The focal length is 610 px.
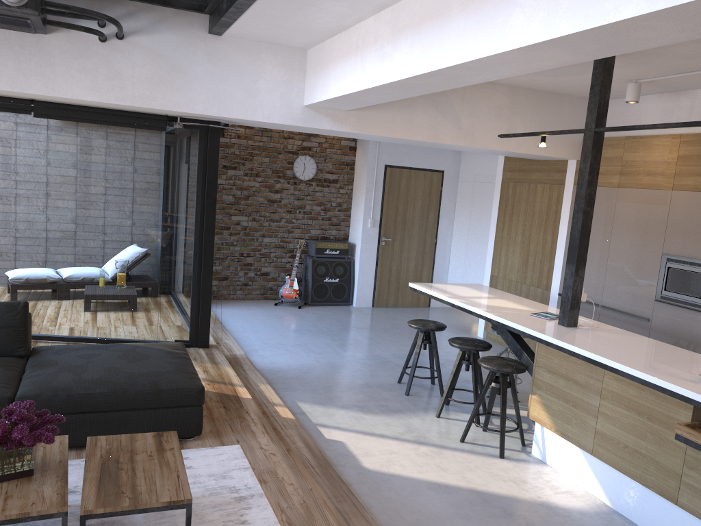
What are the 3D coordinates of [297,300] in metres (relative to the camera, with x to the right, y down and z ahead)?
(-0.75, 0.40, 8.63)

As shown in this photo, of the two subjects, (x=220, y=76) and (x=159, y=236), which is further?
(x=159, y=236)

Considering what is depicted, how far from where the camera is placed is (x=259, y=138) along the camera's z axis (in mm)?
8559

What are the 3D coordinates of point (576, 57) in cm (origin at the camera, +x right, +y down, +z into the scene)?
(95, -91, 257)

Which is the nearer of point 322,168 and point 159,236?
point 159,236

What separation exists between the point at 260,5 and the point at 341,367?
3476 millimetres

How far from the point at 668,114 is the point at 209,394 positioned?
184 inches

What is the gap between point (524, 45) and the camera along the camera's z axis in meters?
2.46

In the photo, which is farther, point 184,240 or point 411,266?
point 411,266

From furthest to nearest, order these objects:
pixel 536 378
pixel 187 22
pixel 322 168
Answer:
1. pixel 322 168
2. pixel 187 22
3. pixel 536 378

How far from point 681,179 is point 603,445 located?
8.94 ft

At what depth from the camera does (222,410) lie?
4174 mm

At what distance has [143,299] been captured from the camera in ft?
18.1

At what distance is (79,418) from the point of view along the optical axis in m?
3.38

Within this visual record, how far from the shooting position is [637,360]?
366cm

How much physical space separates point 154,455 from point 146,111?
3.17 meters

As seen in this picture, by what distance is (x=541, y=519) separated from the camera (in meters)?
3.50

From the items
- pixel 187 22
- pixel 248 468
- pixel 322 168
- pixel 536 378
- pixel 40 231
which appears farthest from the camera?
pixel 322 168

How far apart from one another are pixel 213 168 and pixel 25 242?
1768mm

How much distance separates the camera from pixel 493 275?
7.59 m

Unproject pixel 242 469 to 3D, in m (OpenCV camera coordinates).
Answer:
(-0.60, 1.09, 3.35)

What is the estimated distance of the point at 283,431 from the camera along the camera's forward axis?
13.7 ft

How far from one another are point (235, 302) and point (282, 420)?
4.52 meters
